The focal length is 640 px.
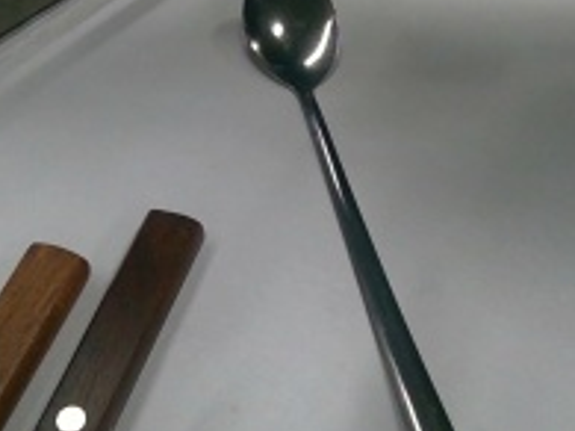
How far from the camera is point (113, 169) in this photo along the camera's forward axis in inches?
7.45

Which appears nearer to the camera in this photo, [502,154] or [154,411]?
[154,411]

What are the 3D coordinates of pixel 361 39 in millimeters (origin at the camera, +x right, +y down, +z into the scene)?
(28, -69, 252)

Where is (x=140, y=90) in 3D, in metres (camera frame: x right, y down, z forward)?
(-0.051, -0.043, 0.215)

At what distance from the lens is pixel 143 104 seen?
21.0cm

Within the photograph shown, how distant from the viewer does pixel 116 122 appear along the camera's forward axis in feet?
0.667

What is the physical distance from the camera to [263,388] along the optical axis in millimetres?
151

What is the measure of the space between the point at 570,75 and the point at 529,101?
2.9 centimetres

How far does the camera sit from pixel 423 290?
0.581ft

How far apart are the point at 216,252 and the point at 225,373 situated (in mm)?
36

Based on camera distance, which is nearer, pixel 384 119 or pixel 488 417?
pixel 488 417

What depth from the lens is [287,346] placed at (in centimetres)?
16.0

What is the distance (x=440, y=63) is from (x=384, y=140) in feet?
0.177

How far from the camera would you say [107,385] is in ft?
0.444

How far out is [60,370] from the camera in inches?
5.72

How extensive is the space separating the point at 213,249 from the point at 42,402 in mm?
59

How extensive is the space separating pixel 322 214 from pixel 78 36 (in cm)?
11.6

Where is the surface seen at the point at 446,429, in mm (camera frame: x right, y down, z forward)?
(36, 49, 150)

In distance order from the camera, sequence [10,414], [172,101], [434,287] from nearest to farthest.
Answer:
[10,414] → [434,287] → [172,101]

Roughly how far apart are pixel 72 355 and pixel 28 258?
0.086ft

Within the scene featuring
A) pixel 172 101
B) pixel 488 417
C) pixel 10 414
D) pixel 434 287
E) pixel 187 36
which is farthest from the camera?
pixel 187 36

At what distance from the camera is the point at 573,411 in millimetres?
160

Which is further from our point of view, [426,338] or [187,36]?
[187,36]
